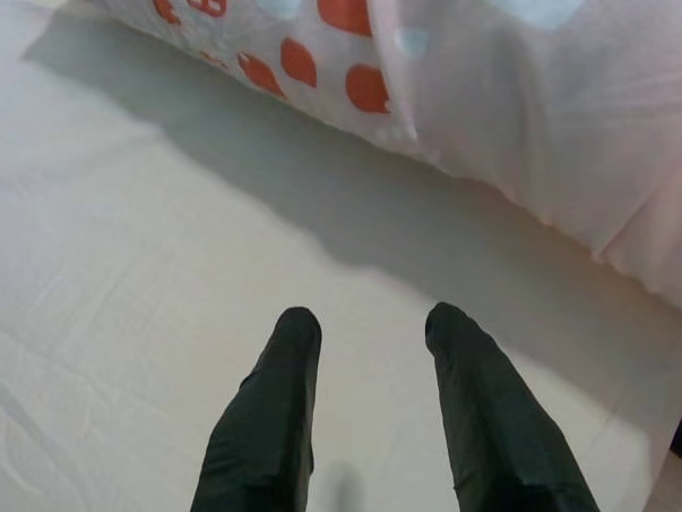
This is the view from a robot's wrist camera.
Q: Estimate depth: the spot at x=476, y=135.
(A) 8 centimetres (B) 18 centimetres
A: (B)
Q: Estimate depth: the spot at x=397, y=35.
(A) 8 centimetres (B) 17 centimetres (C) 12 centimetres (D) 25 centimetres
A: (B)
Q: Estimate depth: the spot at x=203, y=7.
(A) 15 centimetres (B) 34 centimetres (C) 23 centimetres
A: (C)
